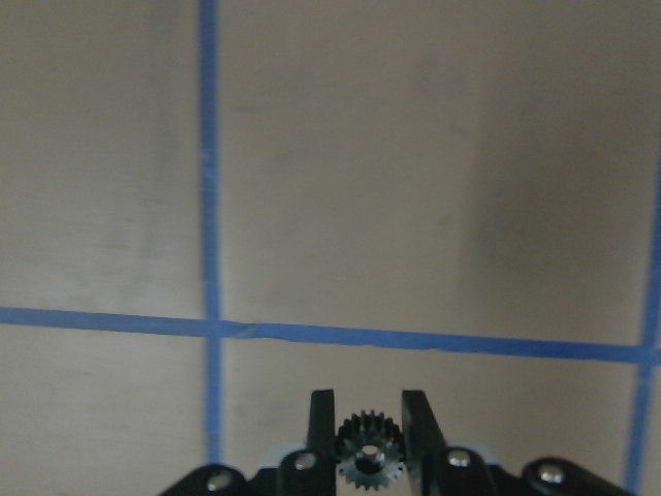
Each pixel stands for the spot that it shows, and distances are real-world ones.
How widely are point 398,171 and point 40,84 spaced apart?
0.20 meters

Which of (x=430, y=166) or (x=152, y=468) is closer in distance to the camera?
(x=430, y=166)

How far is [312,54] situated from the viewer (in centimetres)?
24.7

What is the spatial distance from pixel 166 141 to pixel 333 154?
8.9 cm

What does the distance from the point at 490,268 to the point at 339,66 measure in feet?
0.44

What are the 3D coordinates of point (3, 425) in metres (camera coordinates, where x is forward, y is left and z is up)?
(0.284, 0.196, -0.106)

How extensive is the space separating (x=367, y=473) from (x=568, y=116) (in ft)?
0.68

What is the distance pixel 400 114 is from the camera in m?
0.25

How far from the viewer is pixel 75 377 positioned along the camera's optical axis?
0.28 meters

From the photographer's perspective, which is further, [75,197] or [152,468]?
[152,468]

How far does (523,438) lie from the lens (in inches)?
10.76

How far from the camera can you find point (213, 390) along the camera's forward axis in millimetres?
276

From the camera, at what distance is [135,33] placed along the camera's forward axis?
0.815ft

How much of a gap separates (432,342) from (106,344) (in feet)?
0.60

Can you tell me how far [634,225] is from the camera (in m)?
0.25

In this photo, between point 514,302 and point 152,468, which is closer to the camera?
point 514,302

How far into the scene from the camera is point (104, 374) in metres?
0.28

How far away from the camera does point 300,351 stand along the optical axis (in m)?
0.27

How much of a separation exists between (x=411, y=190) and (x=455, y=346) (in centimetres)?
9.0

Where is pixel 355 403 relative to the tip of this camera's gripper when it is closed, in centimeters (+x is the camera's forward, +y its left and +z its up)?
(11.3, -0.1, -3.1)

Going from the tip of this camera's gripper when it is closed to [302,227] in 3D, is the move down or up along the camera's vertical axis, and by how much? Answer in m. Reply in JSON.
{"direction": "up", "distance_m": 0.069}

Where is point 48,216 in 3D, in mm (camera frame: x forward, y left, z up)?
(264, 157, 17)

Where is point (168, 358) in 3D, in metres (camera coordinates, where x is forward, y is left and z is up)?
(0.274, 0.093, -0.063)

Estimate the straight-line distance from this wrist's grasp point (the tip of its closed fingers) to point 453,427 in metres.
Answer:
0.14

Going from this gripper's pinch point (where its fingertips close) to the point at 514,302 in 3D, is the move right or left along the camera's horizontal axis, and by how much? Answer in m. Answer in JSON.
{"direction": "right", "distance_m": 0.088}
